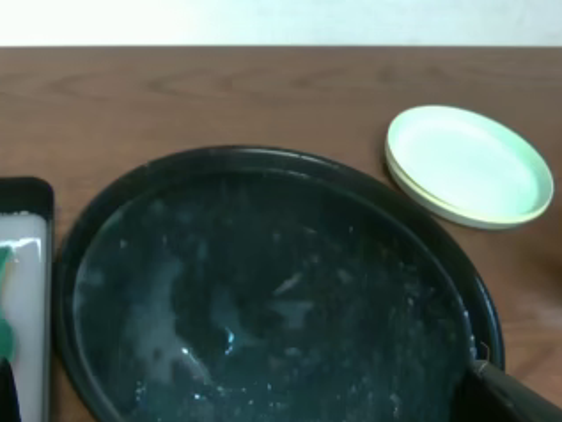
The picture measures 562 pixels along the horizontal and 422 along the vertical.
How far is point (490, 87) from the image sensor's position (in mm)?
841

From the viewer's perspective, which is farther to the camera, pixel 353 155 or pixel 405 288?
pixel 353 155

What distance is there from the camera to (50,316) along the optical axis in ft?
1.355

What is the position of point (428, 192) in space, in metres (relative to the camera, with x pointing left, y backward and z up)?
(-0.147, -0.594, 0.019)

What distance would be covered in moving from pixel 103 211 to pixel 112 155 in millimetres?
97

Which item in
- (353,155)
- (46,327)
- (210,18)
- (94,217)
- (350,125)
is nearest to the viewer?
(46,327)

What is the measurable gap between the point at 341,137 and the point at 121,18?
318mm

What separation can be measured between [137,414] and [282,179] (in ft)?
0.935

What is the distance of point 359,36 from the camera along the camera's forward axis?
860mm

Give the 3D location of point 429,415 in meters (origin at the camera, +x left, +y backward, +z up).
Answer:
(-0.105, -0.427, -0.146)

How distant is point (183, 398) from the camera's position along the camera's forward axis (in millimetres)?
396

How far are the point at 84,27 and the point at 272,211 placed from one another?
367mm

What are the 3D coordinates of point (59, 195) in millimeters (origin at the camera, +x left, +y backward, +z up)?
(205, -518, 14)

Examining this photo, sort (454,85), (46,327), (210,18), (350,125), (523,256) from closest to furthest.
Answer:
1. (46,327)
2. (523,256)
3. (350,125)
4. (210,18)
5. (454,85)

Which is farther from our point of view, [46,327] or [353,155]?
[353,155]

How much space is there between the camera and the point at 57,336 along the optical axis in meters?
0.403

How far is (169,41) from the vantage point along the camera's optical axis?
2.491ft

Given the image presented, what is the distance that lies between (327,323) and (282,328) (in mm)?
37

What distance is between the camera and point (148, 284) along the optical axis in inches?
18.10

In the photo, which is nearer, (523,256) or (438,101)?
(523,256)

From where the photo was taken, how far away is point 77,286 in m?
0.445

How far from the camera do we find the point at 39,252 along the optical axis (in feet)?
1.511

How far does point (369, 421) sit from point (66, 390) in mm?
209
